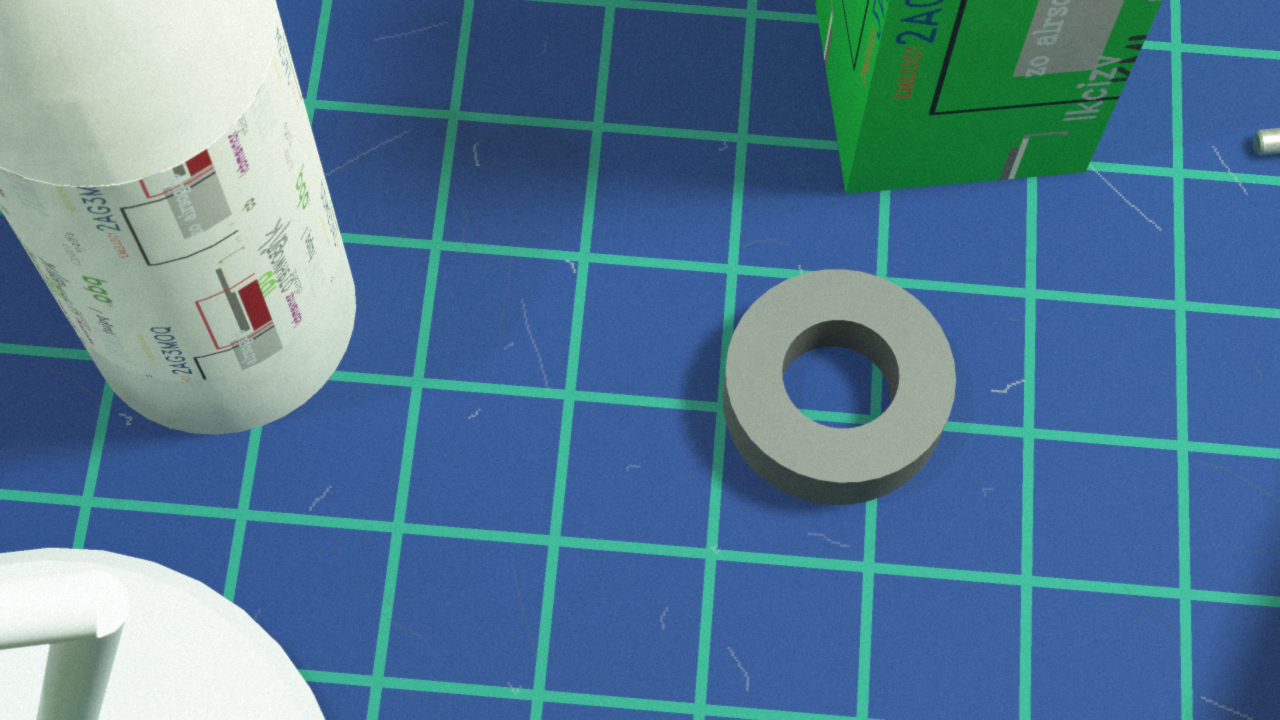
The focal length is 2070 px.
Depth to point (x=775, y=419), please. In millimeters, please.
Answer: That's 560mm.
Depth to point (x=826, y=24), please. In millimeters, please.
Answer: That's 613mm.
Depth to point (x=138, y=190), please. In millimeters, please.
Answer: That's 443mm.
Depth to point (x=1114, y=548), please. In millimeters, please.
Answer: That's 567mm.
